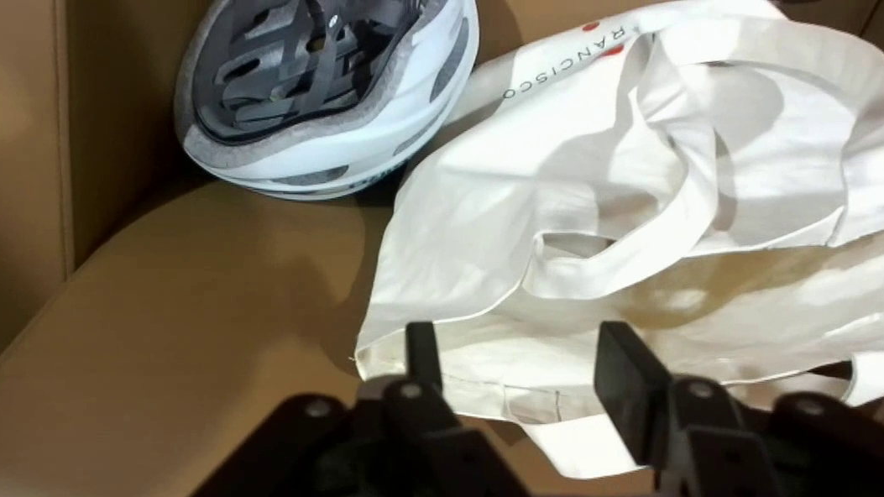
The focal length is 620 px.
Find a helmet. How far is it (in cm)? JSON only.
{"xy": [321, 81], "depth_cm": 44.8}
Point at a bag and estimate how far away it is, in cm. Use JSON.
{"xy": [679, 185], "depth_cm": 29.7}
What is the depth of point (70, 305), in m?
0.428
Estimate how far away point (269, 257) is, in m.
0.475
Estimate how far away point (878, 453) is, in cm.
10.4
